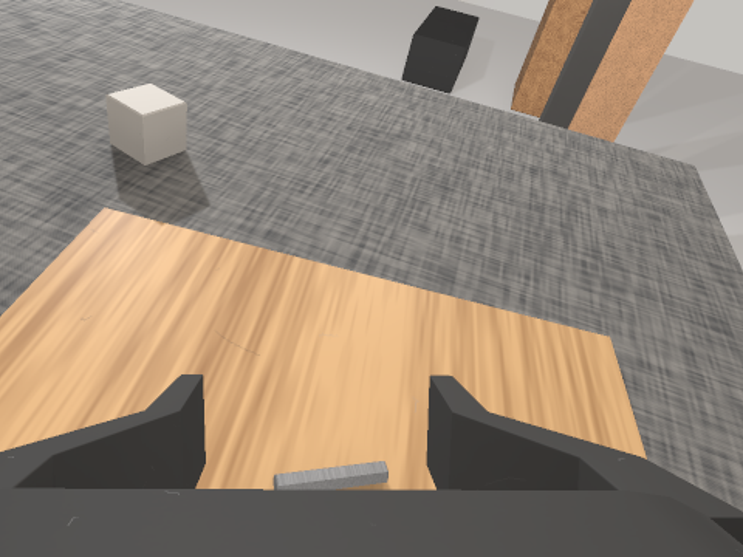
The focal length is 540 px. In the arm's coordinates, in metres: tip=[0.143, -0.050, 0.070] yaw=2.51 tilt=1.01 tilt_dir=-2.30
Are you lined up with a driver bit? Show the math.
Driver bit: pixel (335, 477)
Going straight down, the gripper lands at: (301, 474)
Gap right in the picture ≈ 0.010 m
Gap up in the picture ≈ 0.000 m
Picture right, in the arm's axes = (cos(yaw), sin(yaw)) = (cos(2.51), sin(2.51)) = (-0.807, 0.590)
Picture up, in the arm's axes = (-sin(yaw), cos(yaw)) = (-0.590, -0.807)
Move = gap right × picture right + gap up × picture up = 0.010 × (-0.807, 0.590) + 0.000 × (-0.590, -0.807) = (-0.008, 0.006) m
Target = tip + move = (0.143, -0.050) + (-0.008, 0.006) = (0.135, -0.044) m
Distance to move = √((-0.008)² + 0.006²) = 0.010 m
Lined up (within 0.02 m)? 0.010 < 0.02, so yes
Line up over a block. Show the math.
Block: pixel (147, 123)
Going straight down, the gripper lands at: (301, 474)
Gap right in the picture ≈ -0.080 m
Gap up in the picture ≈ 0.166 m
Picture right, in the arm's axes = (cos(yaw), sin(yaw)) = (cos(2.51), sin(2.51)) = (-0.807, 0.590)
Picture up, in the arm's axes = (-sin(yaw), cos(yaw)) = (-0.590, -0.807)
Move = gap right × picture right + gap up × picture up = -0.080 × (-0.807, 0.590) + 0.166 × (-0.590, -0.807) = (-0.033, -0.181) m
Target = tip + move = (0.143, -0.050) + (-0.033, -0.181) = (0.110, -0.231) m
Distance to move = √((-0.033)² + (-0.181)²) = 0.184 m
Lined up already (within 0.02 m)? 0.184 ≥ 0.02, so no
